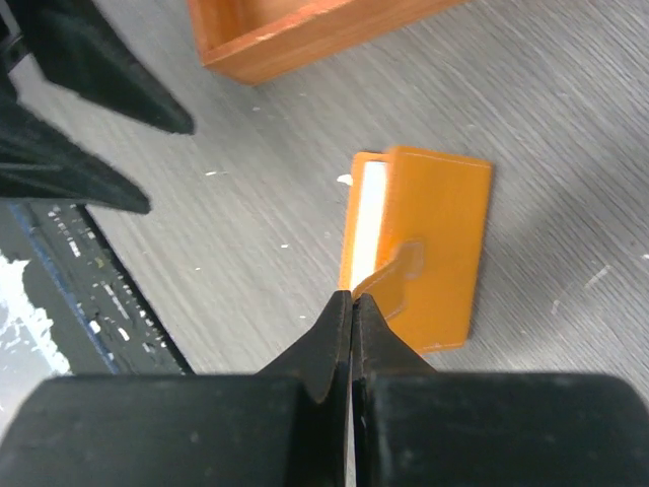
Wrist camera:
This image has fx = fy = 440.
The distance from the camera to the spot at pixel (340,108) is 0.276 metres.
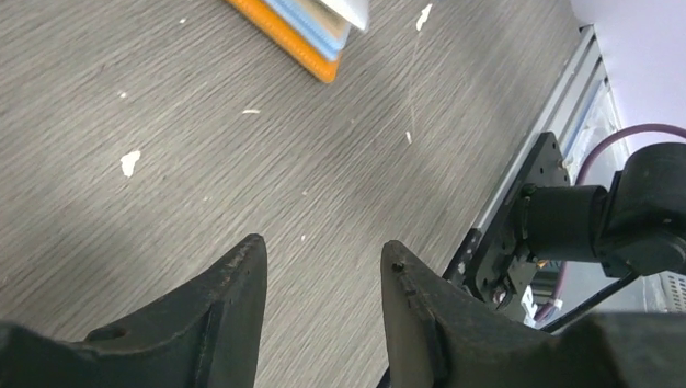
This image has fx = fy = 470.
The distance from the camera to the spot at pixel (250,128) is 0.229 metres.
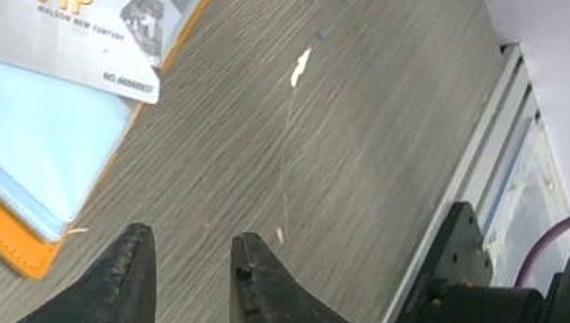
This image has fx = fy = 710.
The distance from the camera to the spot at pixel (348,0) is 0.424 metres.
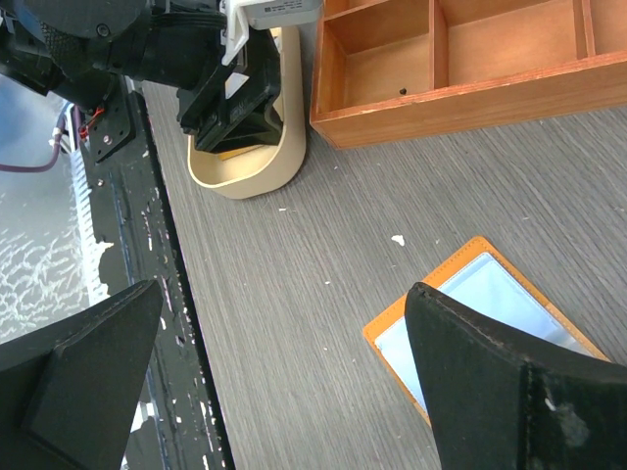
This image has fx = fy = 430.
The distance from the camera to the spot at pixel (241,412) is 0.332 metres.
